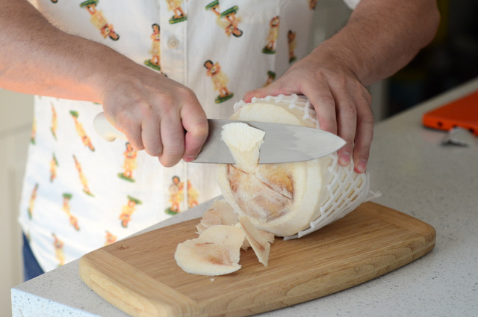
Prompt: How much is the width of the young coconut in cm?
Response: 13.0 cm

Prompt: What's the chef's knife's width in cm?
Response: 4.2 cm

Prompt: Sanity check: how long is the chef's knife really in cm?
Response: 26.6 cm

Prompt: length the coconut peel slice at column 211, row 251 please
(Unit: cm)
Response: 7.5 cm

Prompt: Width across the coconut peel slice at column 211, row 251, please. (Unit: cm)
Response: 5.0 cm

